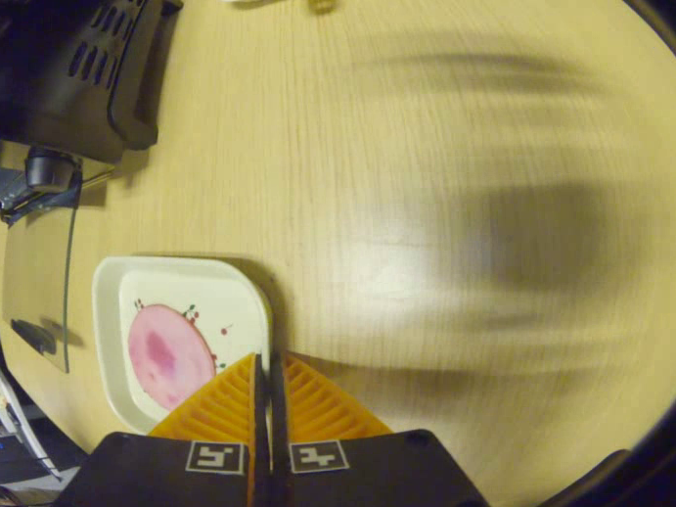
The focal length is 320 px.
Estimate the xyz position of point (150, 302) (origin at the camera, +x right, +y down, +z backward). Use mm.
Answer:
(-123, 40, -181)

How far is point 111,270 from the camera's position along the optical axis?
0.582ft

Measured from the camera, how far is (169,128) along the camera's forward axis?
18.4 centimetres

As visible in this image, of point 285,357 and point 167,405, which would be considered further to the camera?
point 167,405

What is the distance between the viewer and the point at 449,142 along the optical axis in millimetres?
133

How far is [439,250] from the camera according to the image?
137 millimetres

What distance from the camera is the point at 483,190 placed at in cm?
13.0

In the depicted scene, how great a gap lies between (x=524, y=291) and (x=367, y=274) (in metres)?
0.077

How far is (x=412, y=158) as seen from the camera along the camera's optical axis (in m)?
0.139

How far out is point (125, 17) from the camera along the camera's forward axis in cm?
13.0

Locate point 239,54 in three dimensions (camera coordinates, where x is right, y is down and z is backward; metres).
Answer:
(-0.059, -0.154, -0.166)

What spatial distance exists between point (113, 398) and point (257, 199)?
0.210 m

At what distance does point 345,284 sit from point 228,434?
9.2cm

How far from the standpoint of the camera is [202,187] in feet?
0.574

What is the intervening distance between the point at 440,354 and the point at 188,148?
202 mm

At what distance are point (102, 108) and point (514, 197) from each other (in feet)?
0.793

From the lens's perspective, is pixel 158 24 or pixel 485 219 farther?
pixel 158 24

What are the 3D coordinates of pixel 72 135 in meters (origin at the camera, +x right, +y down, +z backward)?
(-0.149, -0.078, -0.121)

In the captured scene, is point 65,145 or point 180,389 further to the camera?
point 180,389

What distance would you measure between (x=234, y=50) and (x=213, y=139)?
0.265 ft

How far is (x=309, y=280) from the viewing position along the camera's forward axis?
156 mm
